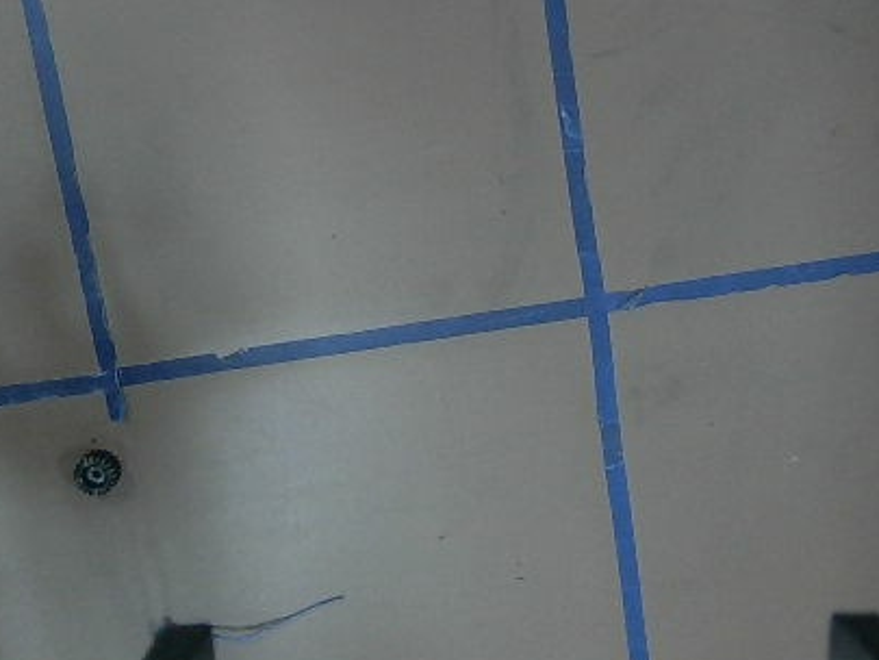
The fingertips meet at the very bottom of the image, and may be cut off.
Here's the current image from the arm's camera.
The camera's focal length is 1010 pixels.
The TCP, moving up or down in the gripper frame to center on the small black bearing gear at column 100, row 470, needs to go 8.0 cm down.
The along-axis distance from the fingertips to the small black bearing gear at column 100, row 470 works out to 34.7 cm.
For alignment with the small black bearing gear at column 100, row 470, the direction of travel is left.
